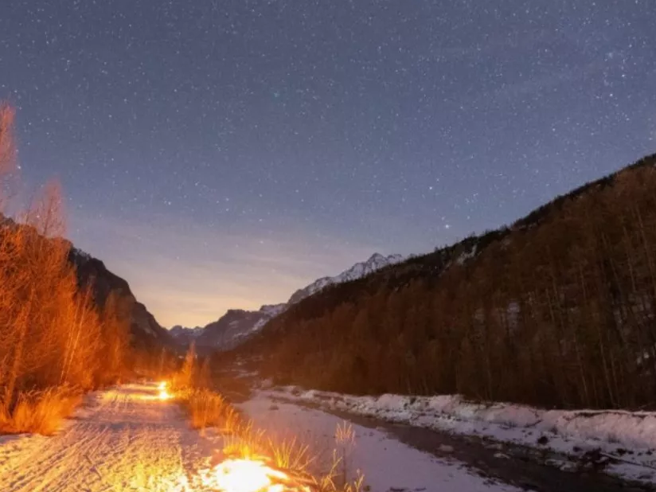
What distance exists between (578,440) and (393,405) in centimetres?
2873

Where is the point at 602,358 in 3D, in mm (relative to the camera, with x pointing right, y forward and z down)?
(20288, 32581, 8321)

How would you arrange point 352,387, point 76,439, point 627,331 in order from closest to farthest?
1. point 76,439
2. point 627,331
3. point 352,387

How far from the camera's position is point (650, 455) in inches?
705

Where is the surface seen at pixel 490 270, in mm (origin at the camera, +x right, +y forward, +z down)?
(22033, 60318, 3283)

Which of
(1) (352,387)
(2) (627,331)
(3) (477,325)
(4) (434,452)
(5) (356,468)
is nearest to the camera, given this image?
(5) (356,468)

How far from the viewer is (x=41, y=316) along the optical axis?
78.5ft

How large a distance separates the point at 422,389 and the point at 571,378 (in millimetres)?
23314

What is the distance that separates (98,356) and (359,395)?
34.1 m

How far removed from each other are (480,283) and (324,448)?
40.9 m

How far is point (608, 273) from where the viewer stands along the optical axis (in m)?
47.8

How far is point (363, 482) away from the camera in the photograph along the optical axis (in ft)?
50.4

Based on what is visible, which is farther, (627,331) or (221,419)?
(627,331)

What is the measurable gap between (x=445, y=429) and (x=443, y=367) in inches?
817

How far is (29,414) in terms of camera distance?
15.1 m

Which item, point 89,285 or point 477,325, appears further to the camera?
point 477,325

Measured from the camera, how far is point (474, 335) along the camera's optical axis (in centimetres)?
5140

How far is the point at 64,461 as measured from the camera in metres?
11.5

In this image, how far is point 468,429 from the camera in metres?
30.9

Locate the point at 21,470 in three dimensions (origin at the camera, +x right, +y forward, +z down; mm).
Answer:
(-6595, 10261, 4872)

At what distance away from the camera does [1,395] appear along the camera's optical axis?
60.0 feet

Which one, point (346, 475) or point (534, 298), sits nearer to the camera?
point (346, 475)

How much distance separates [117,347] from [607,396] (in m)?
59.8
